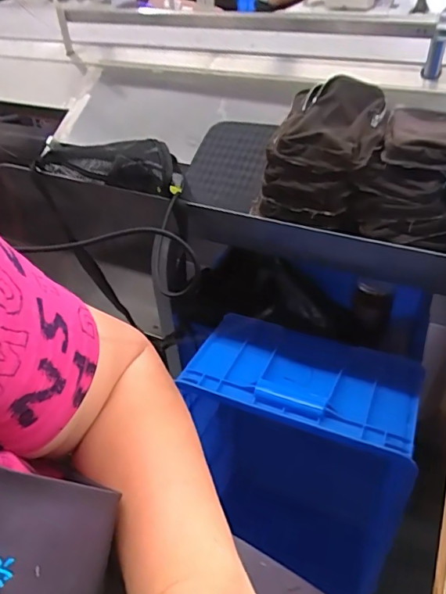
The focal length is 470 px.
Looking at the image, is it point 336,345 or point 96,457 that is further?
point 336,345

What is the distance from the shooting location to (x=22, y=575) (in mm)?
209

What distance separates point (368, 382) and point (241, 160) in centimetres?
42.9

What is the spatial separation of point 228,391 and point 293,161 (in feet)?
1.100

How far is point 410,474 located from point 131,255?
3.034 feet

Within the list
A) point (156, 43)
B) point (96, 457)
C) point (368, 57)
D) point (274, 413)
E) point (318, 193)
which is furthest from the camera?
point (156, 43)

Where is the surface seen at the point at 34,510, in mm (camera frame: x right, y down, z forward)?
(-87, 99, 217)

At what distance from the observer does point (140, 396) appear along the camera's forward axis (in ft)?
1.105

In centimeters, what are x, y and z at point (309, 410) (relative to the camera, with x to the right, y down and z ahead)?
(12.0, 15.8, 65.4)

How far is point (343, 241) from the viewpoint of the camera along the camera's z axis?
58.6 cm

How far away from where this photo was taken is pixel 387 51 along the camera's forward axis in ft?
2.807

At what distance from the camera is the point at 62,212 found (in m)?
0.827

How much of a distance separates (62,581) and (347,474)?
1.633ft

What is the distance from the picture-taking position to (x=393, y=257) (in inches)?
22.83

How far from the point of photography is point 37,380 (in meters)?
0.252

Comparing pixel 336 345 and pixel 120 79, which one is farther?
pixel 120 79

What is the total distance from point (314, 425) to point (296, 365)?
132 millimetres

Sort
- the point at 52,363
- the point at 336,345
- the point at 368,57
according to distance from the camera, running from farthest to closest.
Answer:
the point at 368,57 → the point at 336,345 → the point at 52,363

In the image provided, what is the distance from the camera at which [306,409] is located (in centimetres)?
65.5

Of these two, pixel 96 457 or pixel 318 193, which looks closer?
pixel 96 457

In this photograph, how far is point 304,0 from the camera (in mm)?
1672

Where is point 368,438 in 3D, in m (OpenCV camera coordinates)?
(0.190, 0.186, 0.617)

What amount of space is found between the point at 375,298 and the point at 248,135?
0.424 m
